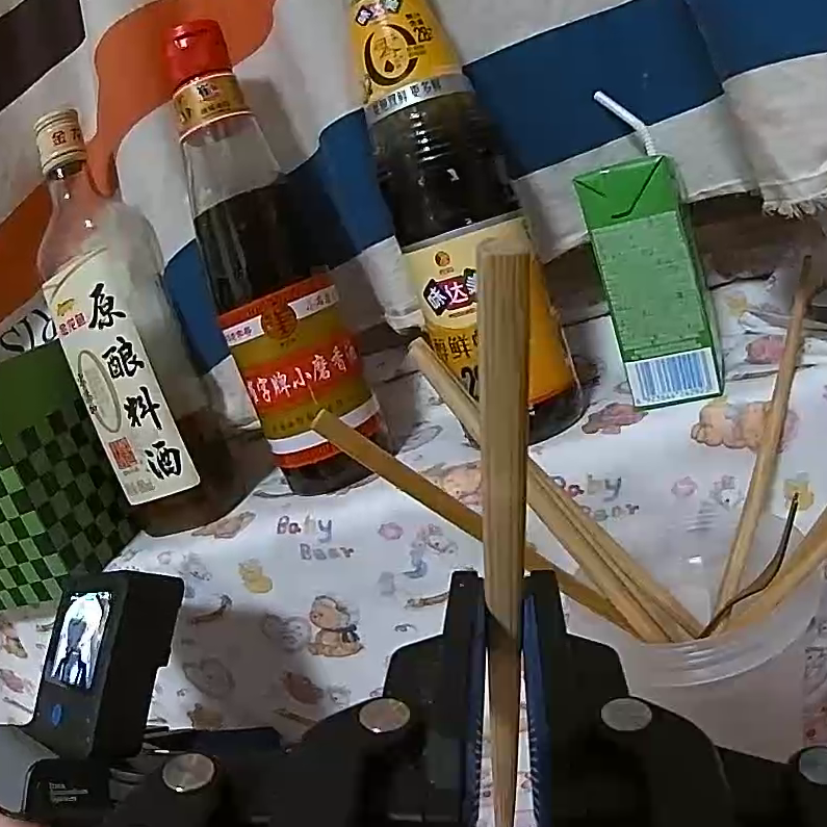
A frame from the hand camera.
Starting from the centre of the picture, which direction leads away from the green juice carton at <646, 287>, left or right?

left

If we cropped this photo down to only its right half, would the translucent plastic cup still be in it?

yes

